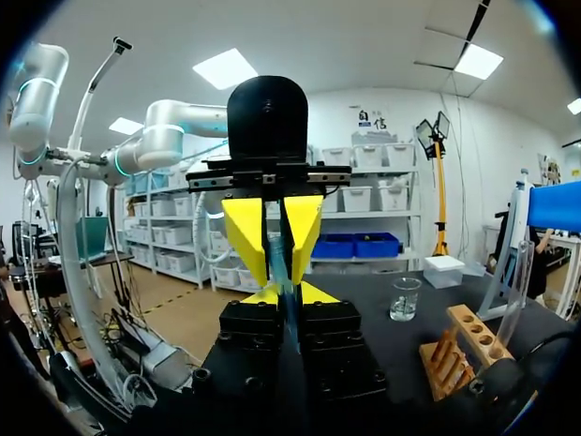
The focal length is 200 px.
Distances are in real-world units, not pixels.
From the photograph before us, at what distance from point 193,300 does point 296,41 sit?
117.81 inches

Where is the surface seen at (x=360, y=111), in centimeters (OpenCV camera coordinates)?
(89.9, -136.9, 216.9)

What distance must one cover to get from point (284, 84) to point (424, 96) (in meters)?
2.98

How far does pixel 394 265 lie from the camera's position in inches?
78.86

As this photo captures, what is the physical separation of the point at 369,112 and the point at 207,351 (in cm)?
301.7

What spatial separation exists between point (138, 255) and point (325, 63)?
4.30m

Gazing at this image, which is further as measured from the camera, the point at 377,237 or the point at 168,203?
the point at 168,203

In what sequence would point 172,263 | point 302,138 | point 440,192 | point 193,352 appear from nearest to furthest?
point 302,138 < point 193,352 < point 440,192 < point 172,263

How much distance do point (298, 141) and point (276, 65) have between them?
2348mm

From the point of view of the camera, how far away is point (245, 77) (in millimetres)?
1887

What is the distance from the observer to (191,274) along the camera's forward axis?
2.51 meters

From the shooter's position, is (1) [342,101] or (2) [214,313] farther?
(1) [342,101]

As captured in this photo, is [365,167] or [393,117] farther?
[393,117]

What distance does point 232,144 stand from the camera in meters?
0.15

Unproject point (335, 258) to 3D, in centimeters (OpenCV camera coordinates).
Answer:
(41.4, 37.7, 179.1)

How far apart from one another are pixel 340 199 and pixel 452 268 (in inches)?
60.47

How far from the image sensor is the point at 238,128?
0.480ft

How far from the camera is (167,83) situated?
1.75 meters

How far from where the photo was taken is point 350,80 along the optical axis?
6.559 ft

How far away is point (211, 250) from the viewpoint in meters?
2.25

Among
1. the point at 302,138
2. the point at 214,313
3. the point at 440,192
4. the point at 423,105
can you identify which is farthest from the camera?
the point at 423,105

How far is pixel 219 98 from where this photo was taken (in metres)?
2.38

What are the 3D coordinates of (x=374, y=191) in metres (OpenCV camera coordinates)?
(0.846, -0.261, 1.862)
